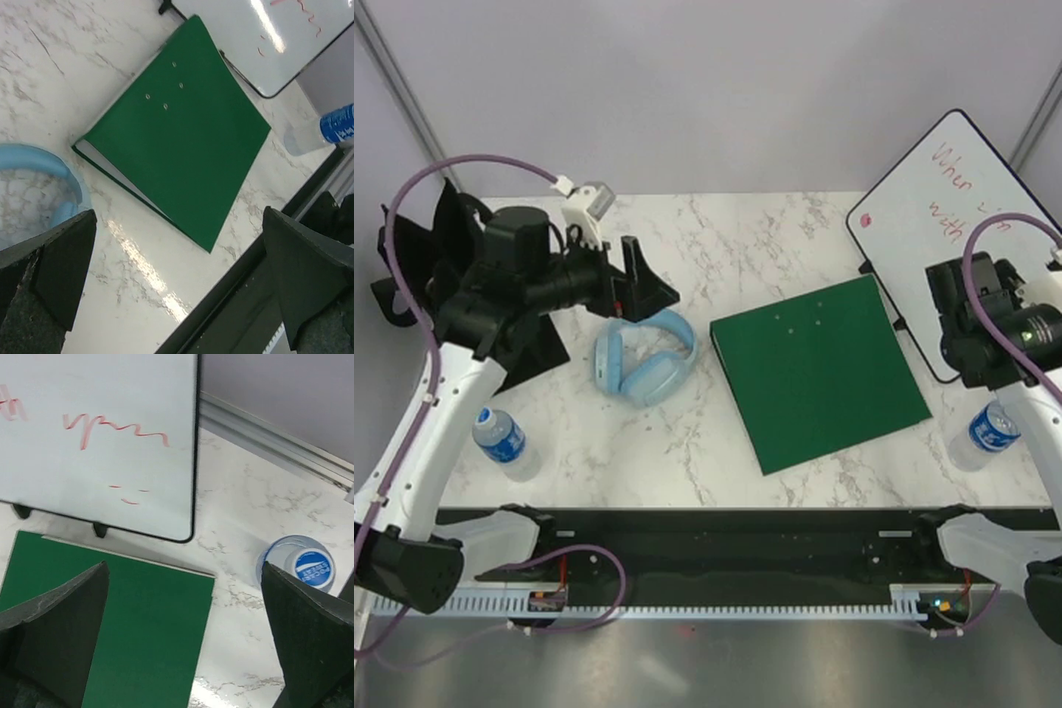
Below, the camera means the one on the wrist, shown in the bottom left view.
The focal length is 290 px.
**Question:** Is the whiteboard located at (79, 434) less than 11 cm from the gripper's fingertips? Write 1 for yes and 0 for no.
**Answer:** 0

